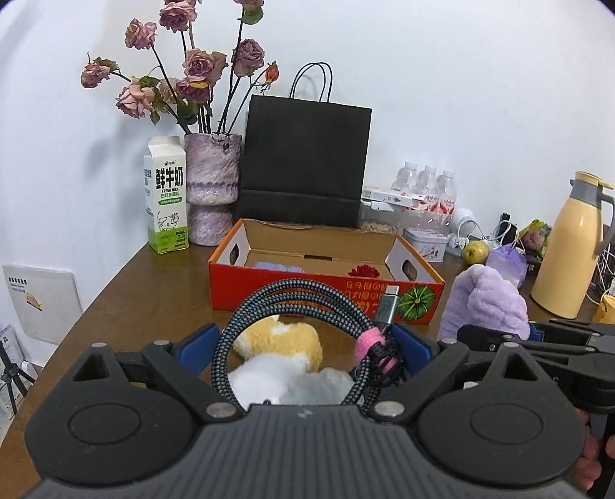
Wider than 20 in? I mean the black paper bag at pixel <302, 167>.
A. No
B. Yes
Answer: A. No
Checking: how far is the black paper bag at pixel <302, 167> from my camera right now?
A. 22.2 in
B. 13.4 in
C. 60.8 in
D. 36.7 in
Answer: A. 22.2 in
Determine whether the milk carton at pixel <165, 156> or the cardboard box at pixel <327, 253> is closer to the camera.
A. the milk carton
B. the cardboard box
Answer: A. the milk carton
